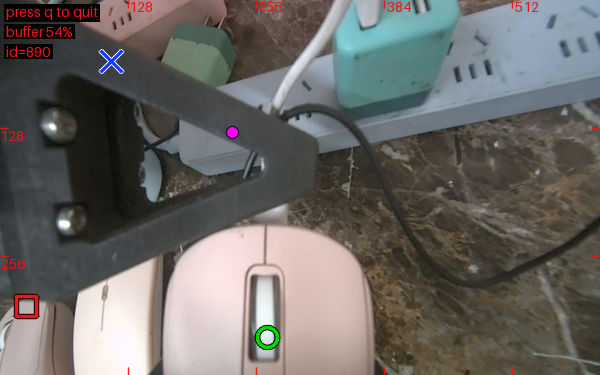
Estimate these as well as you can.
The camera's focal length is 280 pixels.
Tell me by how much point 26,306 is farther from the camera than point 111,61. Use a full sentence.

From the viewpoint, point 26,306 is farther than point 111,61 by approximately 10.1 cm.

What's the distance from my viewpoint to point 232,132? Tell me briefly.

In camera coordinates, point 232,132 has a depth of 7.3 cm.

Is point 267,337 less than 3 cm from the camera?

no

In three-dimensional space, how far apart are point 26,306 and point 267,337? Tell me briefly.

The distance of point 26,306 from point 267,337 is about 20.6 cm.

